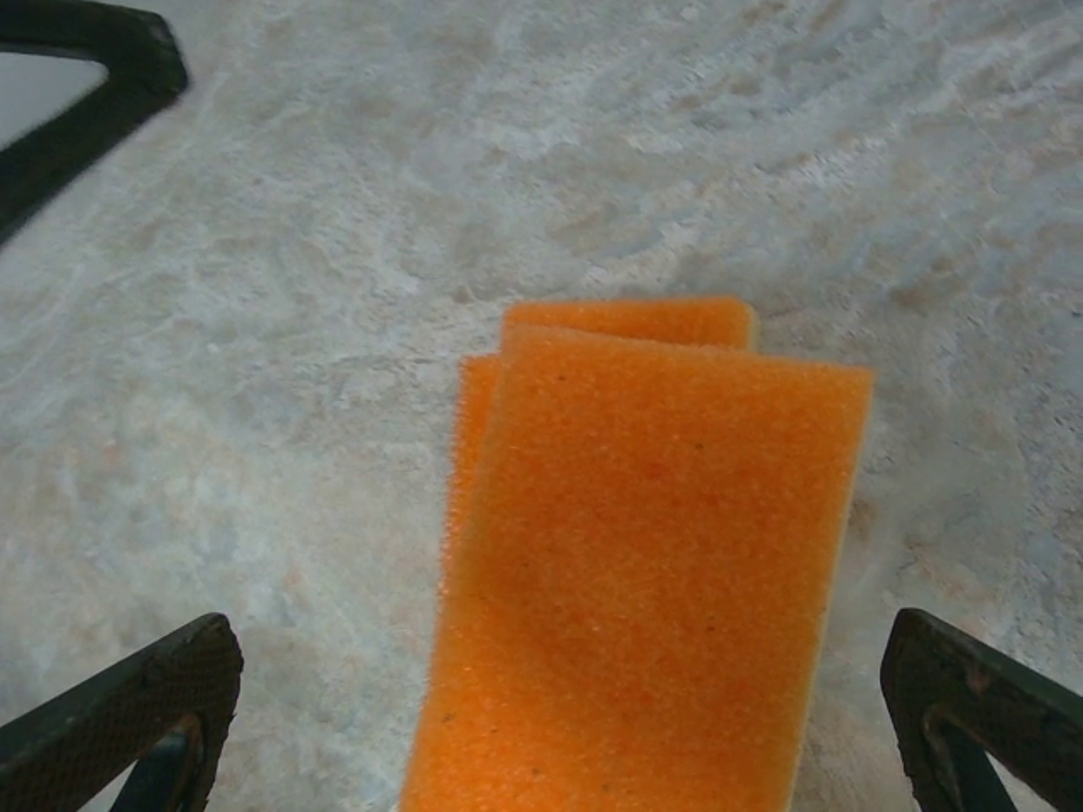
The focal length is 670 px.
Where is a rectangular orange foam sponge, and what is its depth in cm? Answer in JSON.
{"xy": [630, 630], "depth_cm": 11.5}
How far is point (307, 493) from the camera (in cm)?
23.0
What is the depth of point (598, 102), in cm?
21.3
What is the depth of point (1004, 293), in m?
0.16
